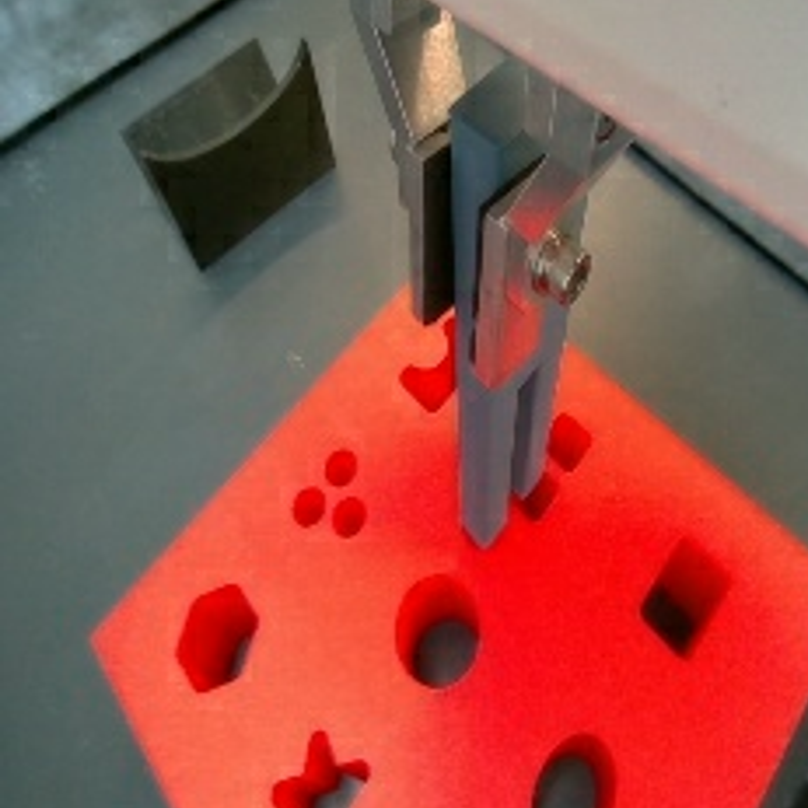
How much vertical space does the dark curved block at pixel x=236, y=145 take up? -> roughly 6.5 centimetres
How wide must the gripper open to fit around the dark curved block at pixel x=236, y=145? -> roughly 11.6 centimetres
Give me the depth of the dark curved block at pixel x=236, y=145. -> roughly 36.2 centimetres
